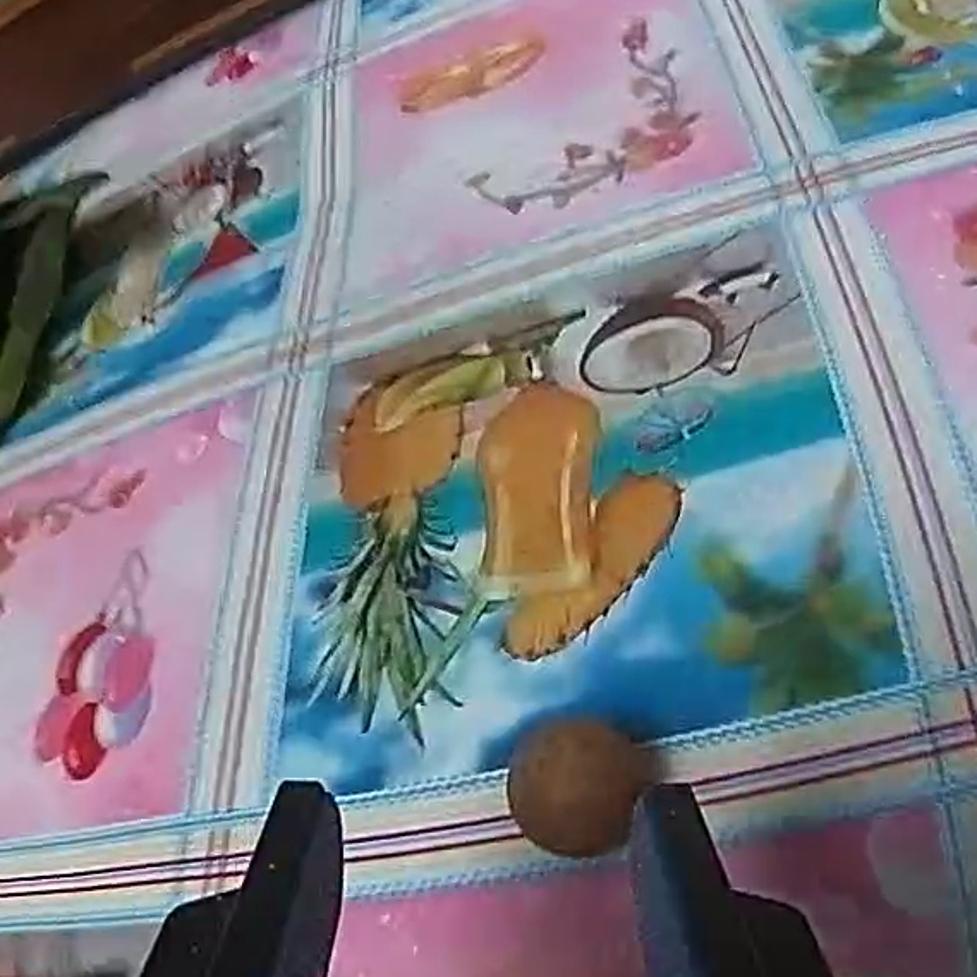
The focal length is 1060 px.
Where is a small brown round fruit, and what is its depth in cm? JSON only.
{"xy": [577, 775], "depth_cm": 15.8}
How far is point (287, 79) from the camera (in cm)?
38.3
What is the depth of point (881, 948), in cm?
14.2
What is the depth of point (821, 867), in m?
0.154
